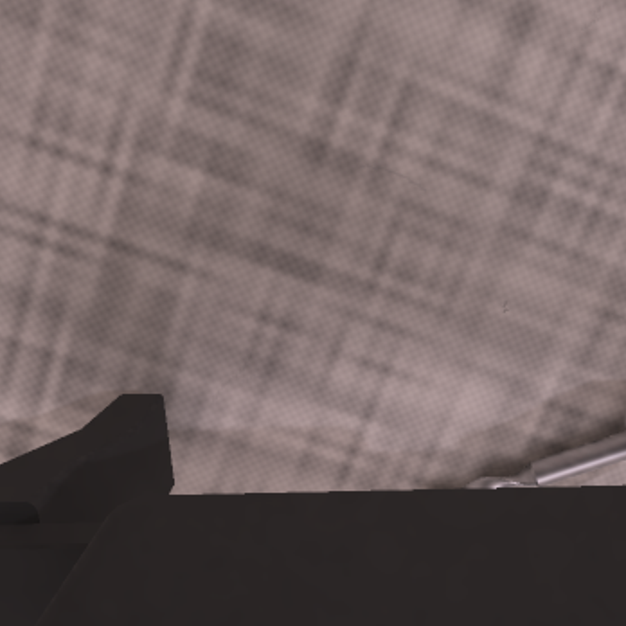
Input: how do i move the hand so it points straight at the drill bit, left/right and up/down
In inches, please. Reply in plain English.
Output: Before approaching the drill bit, the arm must first move 1.5 inches to the right and 0.4 inches down.
Input: how do i move the hand so it points straight at the spot at (567,205), left/right and up/down
In inches, please. Reply in plain English.
Output: Before approaching the spot at (567,205), the arm must first move 1.3 inches to the right and 1.9 inches up.
Input: Report the distance the drill bit lies ahead of the fingertips along the gripper's heading. In inches, please. Reply in plain English.
Output: Projected onto the approach axis, the distance from the fingertips to the drill bit comes to 0.3 inches.
Input: Given the gripper's current pointing direction, how far ahead of the fingertips is the spot at (567,205) in inches? Reply in plain English.
Output: Only counting the approach direction, the spot at (567,205) is forward of the fingertip plane by 0.5 inches.
